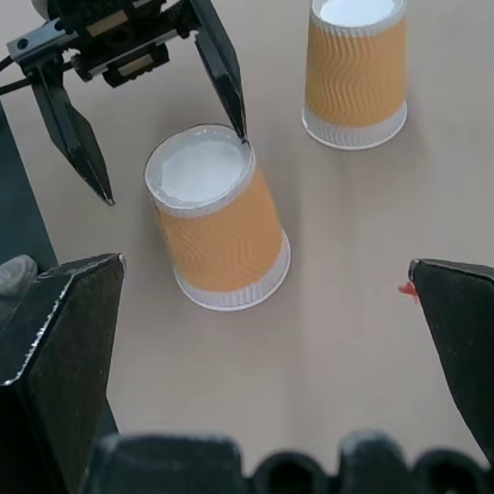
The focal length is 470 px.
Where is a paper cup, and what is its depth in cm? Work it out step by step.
Location: (354, 109)
Edges: (308, 62), (405, 62)
Apparent size = 405 − 308 = 97 px
Real size ≈ 5.9 cm
Depth = focal length × real size / apparent size = 470 × 5.9 / 97 = 28.6 cm
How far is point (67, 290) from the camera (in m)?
0.071
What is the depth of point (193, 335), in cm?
27.5
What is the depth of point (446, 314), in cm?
8.6
